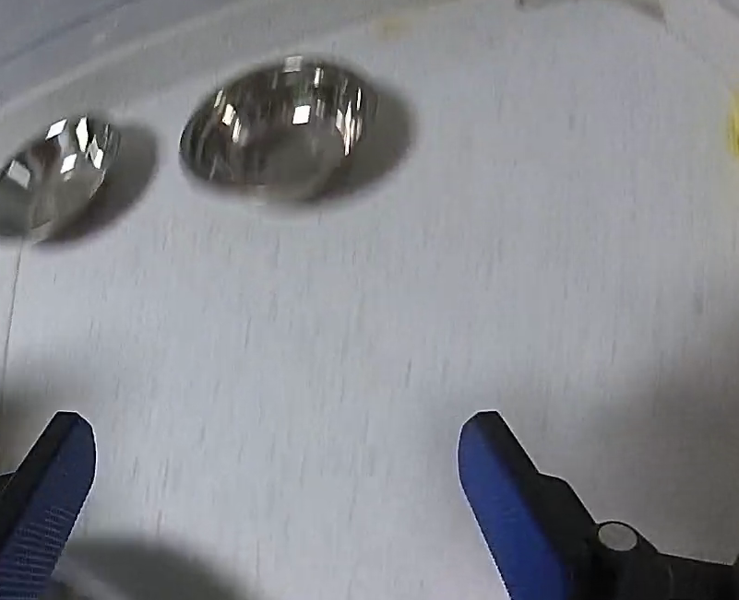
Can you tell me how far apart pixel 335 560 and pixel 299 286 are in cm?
14.4

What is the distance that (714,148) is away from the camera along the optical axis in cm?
30.0

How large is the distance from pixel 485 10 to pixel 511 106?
0.116 meters

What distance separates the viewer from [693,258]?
26.9cm

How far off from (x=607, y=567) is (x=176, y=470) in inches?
9.16

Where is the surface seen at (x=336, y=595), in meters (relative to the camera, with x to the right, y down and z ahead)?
(-0.010, 0.127, 0.221)

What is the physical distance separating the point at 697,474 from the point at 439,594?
0.126 meters

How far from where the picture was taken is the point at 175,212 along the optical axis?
34.8 cm

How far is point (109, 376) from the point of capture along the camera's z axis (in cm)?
29.4

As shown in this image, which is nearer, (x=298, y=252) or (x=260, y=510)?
(x=260, y=510)

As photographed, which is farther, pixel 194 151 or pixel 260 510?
pixel 194 151

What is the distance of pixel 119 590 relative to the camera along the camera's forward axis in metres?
0.230

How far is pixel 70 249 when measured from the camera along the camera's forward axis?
35.0 centimetres

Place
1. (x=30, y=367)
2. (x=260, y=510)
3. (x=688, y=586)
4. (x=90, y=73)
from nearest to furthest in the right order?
(x=688, y=586), (x=260, y=510), (x=30, y=367), (x=90, y=73)

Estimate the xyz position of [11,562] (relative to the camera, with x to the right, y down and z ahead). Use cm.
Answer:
(-5.0, 4.0, 6.4)

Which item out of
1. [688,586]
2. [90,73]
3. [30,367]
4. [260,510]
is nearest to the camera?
[688,586]

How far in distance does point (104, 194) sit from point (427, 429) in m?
0.279

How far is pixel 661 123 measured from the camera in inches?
12.41

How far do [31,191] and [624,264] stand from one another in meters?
0.408

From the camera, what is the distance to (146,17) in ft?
1.184

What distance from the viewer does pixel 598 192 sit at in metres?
0.300

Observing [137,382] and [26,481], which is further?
[137,382]

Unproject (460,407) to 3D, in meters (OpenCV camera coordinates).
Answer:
(0.043, 0.049, 0.256)
